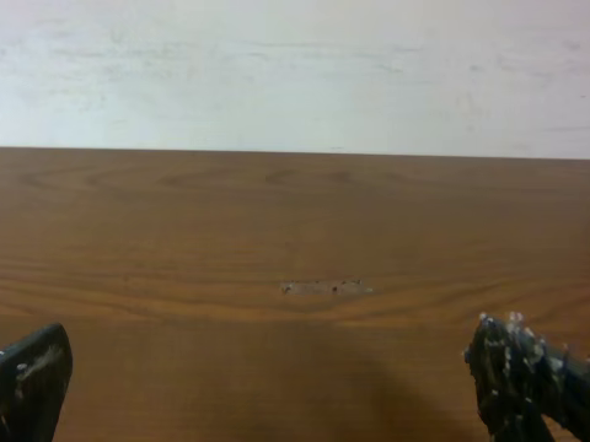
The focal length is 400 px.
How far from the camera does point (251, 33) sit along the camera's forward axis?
0.525 meters

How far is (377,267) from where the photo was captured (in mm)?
392

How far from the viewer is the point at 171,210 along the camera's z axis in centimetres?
45.6

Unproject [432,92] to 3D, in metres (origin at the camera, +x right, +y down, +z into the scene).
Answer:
(0.193, -0.182, 0.580)

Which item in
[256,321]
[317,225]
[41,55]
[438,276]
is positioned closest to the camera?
[256,321]

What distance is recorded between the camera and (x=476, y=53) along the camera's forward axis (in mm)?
556

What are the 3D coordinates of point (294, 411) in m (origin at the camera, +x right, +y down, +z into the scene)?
(-0.001, 0.124, 0.259)

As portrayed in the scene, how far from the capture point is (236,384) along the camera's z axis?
27.2 centimetres

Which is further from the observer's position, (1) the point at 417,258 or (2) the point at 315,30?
(2) the point at 315,30

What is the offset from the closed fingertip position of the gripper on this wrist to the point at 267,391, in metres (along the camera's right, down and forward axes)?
(-0.011, 0.081, 0.176)

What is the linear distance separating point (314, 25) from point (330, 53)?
4.2cm

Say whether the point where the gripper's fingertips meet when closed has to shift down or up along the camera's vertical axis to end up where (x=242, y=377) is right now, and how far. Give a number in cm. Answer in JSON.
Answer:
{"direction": "down", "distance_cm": 7.5}

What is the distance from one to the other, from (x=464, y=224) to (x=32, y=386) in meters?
0.460

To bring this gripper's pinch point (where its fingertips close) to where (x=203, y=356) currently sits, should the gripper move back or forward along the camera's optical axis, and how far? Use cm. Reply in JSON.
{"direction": "forward", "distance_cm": 19.5}

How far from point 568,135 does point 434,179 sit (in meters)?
0.236

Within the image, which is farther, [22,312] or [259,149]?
[259,149]

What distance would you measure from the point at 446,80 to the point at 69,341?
0.556 m

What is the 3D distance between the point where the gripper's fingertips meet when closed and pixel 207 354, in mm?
216

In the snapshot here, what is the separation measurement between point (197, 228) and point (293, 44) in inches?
11.32

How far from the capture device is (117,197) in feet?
1.562

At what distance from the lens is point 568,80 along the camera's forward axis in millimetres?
581

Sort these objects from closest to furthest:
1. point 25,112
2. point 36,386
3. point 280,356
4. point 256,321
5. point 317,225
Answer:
point 36,386 → point 280,356 → point 256,321 → point 317,225 → point 25,112

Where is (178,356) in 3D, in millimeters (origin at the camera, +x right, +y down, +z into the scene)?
(-86, 100, 288)

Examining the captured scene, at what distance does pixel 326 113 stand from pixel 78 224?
0.365m

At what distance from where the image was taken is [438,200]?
0.509 m

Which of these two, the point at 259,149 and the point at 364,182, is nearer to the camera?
the point at 364,182

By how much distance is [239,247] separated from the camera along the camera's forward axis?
40.6cm
